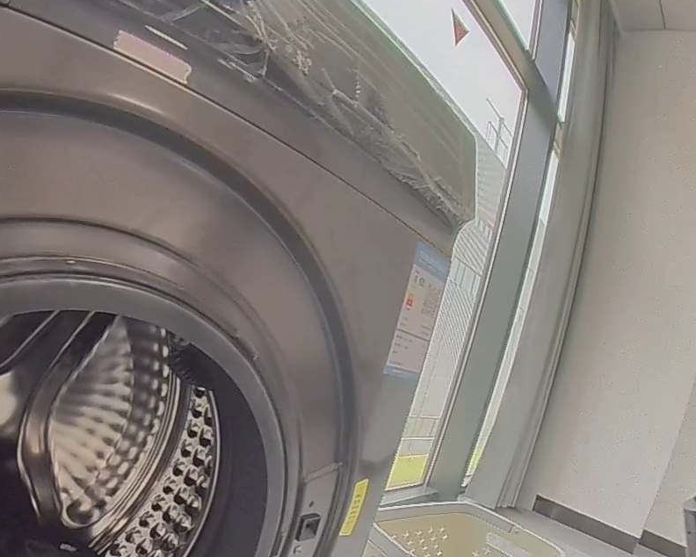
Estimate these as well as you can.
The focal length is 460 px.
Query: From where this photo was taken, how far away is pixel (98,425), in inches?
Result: It's 18.9 in away.
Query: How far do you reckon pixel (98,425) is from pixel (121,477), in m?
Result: I'd say 0.086 m.
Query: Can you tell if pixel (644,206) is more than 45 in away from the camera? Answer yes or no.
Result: Yes.
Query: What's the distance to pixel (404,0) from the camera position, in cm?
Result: Somewhere near 139.2 cm.
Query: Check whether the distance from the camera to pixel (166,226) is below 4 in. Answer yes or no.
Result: No.
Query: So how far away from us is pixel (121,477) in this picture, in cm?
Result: Pixel (121,477) sits about 50.7 cm away.
